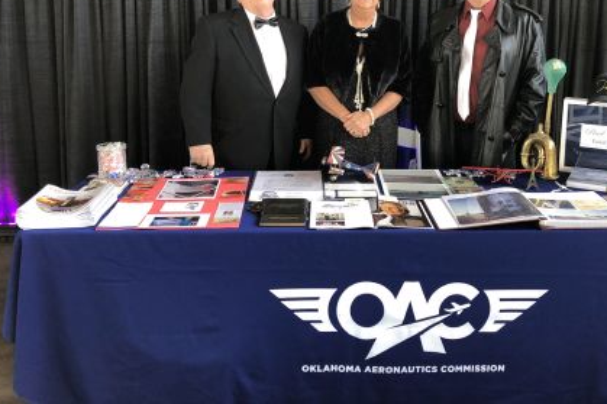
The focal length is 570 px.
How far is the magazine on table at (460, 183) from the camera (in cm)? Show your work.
Edges: (442, 171), (483, 189)
True span ≈ 15.9 cm
Apparent span = sqrt((483 - 442)^2 + (189 - 171)^2) = 45 px
Distance = focal length * true span / apparent span = 570 * 15.9 / 45 = 201.4 cm
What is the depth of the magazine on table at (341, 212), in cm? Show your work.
Edges: (309, 215), (372, 213)
True span ≈ 18.8 cm
Apparent span = sqrt((372 - 309)^2 + (215 - 213)^2) = 63 px
Distance = focal length * true span / apparent span = 570 * 18.8 / 63 = 170.1 cm
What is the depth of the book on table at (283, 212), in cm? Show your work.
Edges: (258, 212), (309, 213)
True span ≈ 14.9 cm
Apparent span = sqrt((309 - 258)^2 + (213 - 212)^2) = 51 px
Distance = focal length * true span / apparent span = 570 * 14.9 / 51 = 166.5 cm
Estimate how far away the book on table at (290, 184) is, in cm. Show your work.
Edges: (250, 186), (323, 186)
True span ≈ 25.1 cm
Apparent span = 323 - 250 = 73 px
Distance = focal length * true span / apparent span = 570 * 25.1 / 73 = 196.0 cm
